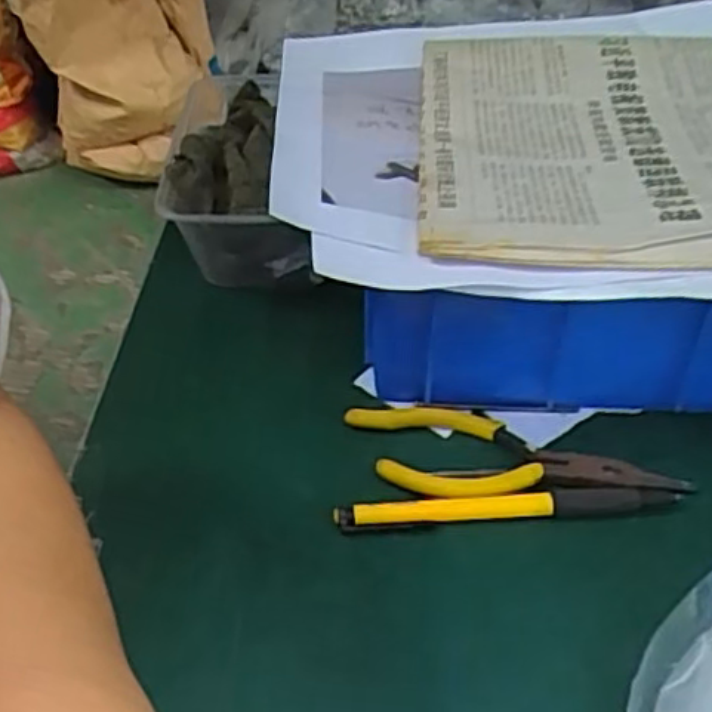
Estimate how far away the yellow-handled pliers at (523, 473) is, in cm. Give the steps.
Edges: (388, 481), (691, 484)
Physical size across the view ≈ 13.2 cm
Apparent size = √((691 − 388)² + (484 − 481)²) = 303 px
Focal length ≈ 870 px
Depth = focal length × physical size ÷ apparent size = 870 × 13.2 ÷ 303 = 37.9 cm
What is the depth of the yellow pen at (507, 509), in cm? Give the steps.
Edges: (334, 516), (682, 496)
Physical size across the view ≈ 14.6 cm
Apparent size = √((682 − 334)² + (516 − 496)²) = 349 px
Depth = focal length × physical size ÷ apparent size = 870 × 14.6 ÷ 349 = 36.4 cm
